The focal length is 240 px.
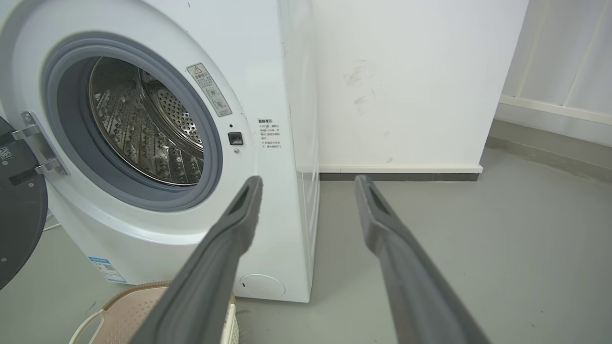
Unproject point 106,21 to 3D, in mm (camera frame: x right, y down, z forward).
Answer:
(-279, -210, 321)

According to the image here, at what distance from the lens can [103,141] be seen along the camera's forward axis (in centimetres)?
53.3

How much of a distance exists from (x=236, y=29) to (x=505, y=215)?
1.05m

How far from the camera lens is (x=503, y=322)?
545 mm

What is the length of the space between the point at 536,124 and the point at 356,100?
3.910 feet

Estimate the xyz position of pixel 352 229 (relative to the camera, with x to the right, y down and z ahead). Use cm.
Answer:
(17.6, 21.8, 85.0)

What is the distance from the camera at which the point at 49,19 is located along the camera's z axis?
12.89 inches

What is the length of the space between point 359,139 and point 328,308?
648 millimetres

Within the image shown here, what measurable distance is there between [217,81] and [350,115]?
688 millimetres

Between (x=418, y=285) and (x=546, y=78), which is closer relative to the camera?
(x=418, y=285)

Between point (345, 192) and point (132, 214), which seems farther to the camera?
point (345, 192)

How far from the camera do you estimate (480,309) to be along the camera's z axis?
57.5cm

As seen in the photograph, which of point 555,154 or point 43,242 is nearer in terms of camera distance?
point 43,242

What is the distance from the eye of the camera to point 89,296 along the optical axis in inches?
26.68

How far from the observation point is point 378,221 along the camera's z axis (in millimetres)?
87

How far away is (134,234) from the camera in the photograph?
0.54 metres

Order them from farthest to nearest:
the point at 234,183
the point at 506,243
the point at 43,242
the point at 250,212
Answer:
the point at 43,242 > the point at 506,243 > the point at 234,183 > the point at 250,212

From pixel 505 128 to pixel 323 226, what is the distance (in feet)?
4.13

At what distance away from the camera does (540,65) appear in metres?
1.11

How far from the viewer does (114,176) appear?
0.52 m

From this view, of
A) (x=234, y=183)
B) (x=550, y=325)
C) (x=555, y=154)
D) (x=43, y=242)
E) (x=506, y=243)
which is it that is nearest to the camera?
(x=234, y=183)

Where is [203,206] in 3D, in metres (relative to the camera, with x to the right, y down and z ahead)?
(-0.208, 0.077, 0.489)

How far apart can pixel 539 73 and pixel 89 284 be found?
6.861 feet
